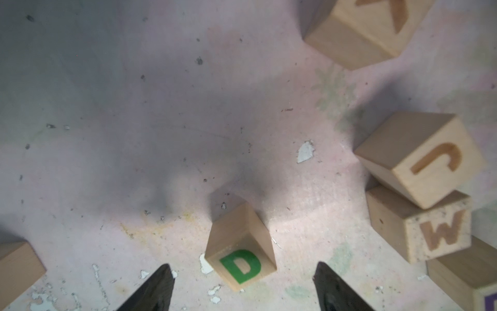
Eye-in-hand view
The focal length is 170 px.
1. Across the image, toward the small light-wood cube at [239, 252], which way does the plain block at [361, 33] need to go? Left or right?
A: right B: left
B
2. If someone slid the plain block at [361, 33] over to the light-wood letter block at [425, 233], would it travel up or down in the frame?
A: down B: up
A
3. Is the light-wood letter block at [425, 233] to the left or right of the gripper in the image?
A: right B: left
A
4. In the frame, which way do you look from the small light-wood cube at [239, 252] to find the plain block at [361, 33]: down or up?
A: up B: down
A
5. To reach the plain block at [361, 33], which is stationary, would the small light-wood cube at [239, 252] move closer to the camera or farther from the camera?
A: farther B: closer
B
